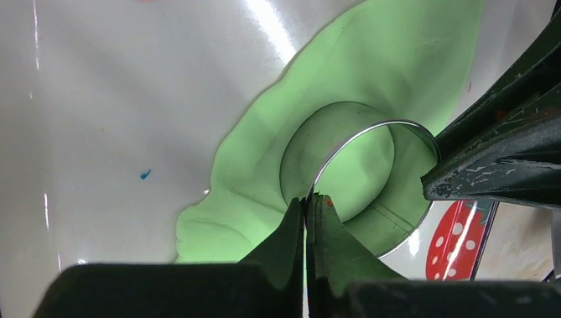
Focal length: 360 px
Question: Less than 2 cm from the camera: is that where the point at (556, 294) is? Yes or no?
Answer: no

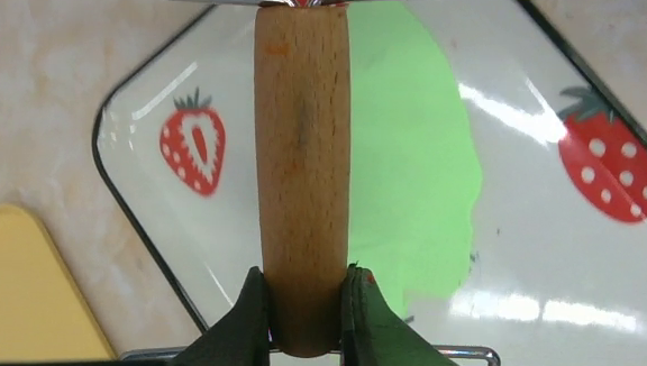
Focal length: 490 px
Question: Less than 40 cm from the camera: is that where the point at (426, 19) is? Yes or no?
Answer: yes

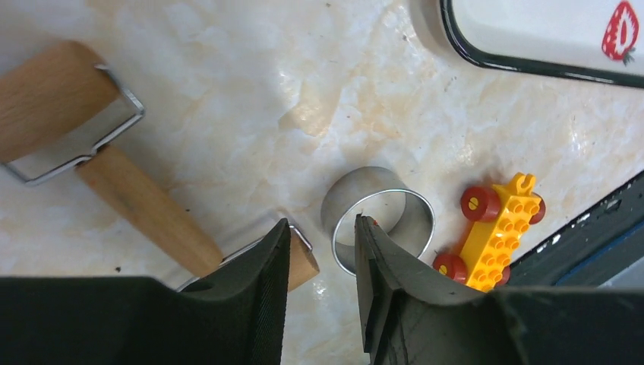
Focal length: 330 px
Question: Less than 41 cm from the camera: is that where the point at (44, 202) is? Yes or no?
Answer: yes

